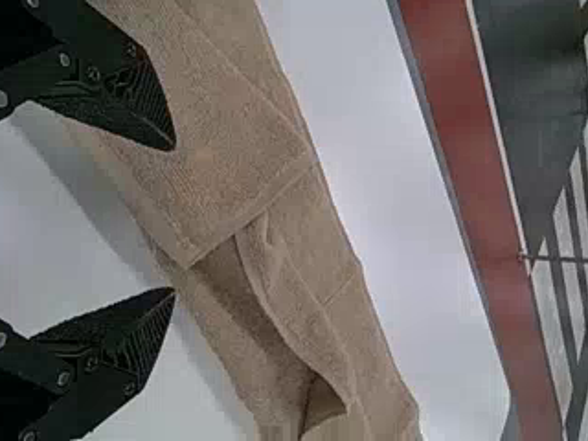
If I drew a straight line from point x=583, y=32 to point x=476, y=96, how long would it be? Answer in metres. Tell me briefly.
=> distance from point x=583, y=32 to point x=476, y=96 is roughly 4.15 m
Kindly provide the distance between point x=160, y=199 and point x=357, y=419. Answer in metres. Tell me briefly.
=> The vector from point x=160, y=199 to point x=357, y=419 has a length of 0.26 m.
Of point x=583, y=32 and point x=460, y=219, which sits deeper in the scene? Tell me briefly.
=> When point x=583, y=32 and point x=460, y=219 are compared by camera distance, the farther is point x=583, y=32.
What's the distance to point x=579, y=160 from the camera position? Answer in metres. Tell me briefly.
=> From where the picture was taken, point x=579, y=160 is about 4.86 m away.
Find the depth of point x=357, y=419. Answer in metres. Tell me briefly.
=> In camera coordinates, point x=357, y=419 has a depth of 0.35 m.
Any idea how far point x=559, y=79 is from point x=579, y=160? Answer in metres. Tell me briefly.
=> From point x=559, y=79 to point x=579, y=160 it is 1.29 m.
